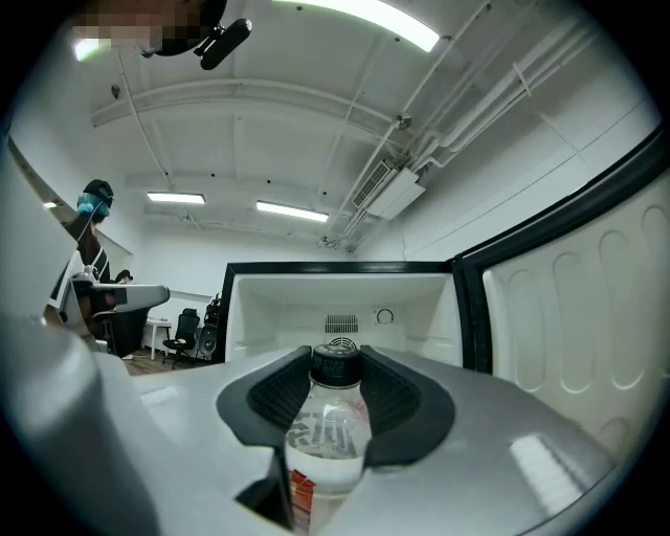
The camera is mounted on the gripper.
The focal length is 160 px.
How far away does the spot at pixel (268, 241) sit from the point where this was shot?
The spot at pixel (268, 241) sits about 3.83 metres away.
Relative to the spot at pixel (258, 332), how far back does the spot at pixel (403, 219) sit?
2.52 metres farther.
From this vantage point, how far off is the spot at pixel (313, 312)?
Close to 0.42 metres.
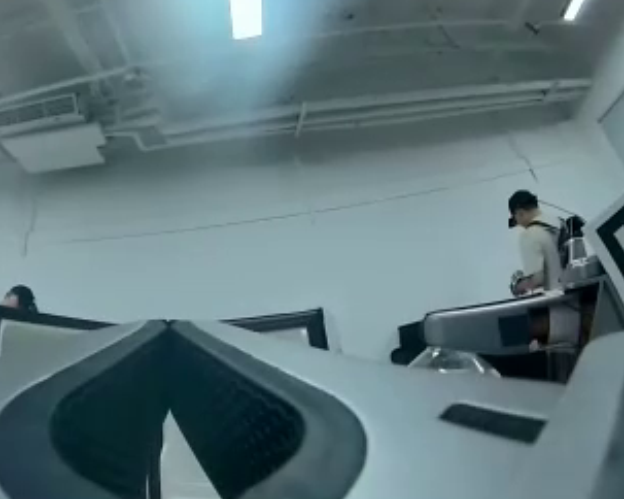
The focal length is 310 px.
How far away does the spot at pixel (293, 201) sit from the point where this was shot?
The spot at pixel (293, 201) sits about 2.85 metres away.
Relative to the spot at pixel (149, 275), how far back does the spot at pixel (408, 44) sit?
0.61 metres farther.
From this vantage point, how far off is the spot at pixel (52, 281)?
Close to 2.19 metres.
